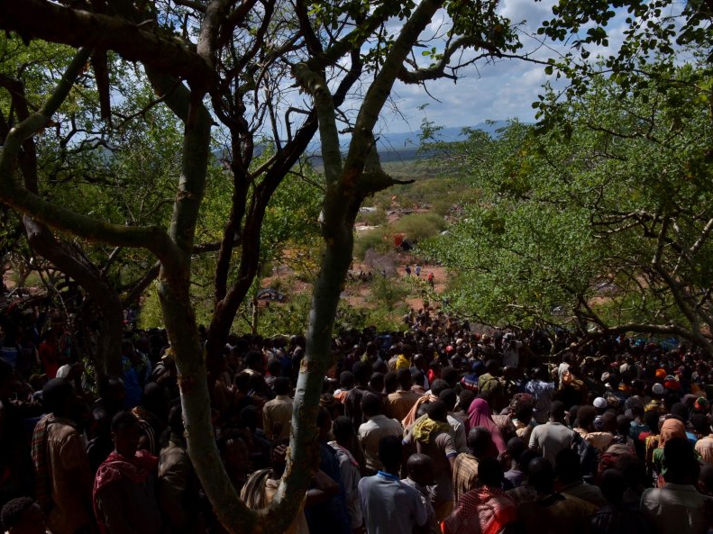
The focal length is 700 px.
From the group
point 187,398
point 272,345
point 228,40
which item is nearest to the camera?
point 187,398

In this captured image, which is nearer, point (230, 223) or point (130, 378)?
point (230, 223)

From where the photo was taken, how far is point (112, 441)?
16.0 ft

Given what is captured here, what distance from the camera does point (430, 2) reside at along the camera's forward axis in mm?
2815

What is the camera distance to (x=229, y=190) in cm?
1617

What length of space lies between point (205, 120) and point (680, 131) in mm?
8235

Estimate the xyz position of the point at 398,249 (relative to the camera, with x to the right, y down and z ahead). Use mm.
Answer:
(3083, -1245, 50650)

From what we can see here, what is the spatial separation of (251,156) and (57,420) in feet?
6.89

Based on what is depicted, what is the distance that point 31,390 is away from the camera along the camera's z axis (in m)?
6.71

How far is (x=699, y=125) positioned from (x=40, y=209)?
968 centimetres

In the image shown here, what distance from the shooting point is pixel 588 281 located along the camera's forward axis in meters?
11.3

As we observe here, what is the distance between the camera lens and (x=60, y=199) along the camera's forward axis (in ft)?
31.7

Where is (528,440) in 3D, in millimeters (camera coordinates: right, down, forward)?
(1626, 1643, 6564)

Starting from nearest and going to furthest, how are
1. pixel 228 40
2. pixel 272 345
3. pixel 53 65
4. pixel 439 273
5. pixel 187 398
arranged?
pixel 187 398, pixel 228 40, pixel 53 65, pixel 272 345, pixel 439 273

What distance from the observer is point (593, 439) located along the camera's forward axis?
6.54 meters

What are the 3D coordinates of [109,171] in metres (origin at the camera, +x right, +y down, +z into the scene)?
(-3.60, -1.39, 10.23)

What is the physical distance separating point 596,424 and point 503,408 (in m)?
1.25

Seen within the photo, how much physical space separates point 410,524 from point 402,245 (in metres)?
47.2

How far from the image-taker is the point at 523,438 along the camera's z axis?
21.7 ft

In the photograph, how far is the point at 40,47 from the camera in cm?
969

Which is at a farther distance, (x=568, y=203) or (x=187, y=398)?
(x=568, y=203)

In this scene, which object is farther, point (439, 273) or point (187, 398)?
point (439, 273)

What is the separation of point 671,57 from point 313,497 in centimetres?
690
